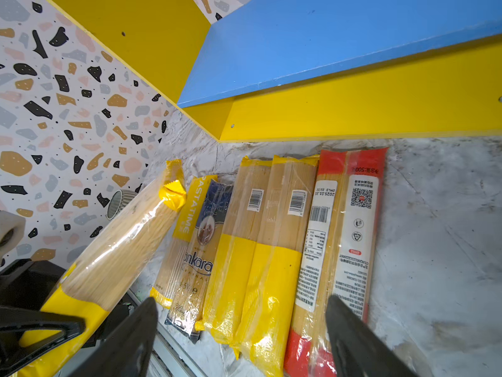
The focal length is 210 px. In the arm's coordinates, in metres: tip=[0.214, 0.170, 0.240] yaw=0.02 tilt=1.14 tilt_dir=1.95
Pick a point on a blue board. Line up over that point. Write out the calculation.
Blue board: pixel (280, 42)
Where the gripper would land: (355, 316)
Offset right in the picture ≈ 0.017 m (measured parallel to the ground, though from here the point appears left of the landing spot)
Offset up in the picture ≈ 0.305 m
Picture right, in the arm's axes = (cos(yaw), sin(yaw)) = (cos(0.02), sin(0.02)) = (1.000, 0.020)
Picture up, in the arm's axes = (-sin(yaw), cos(yaw)) = (-0.020, 1.000)
Move = offset right × picture right + offset up × picture up = 0.017 × (1.000, 0.020) + 0.305 × (-0.020, 1.000) = (0.011, 0.305) m
New position = tip + move = (0.214, 0.170) + (0.011, 0.305) = (0.225, 0.475) m
Length of the move = √(0.011² + 0.305²) = 0.305 m
Lined up to begin with (within 0.02 m)? 0.305 ≥ 0.02, so no
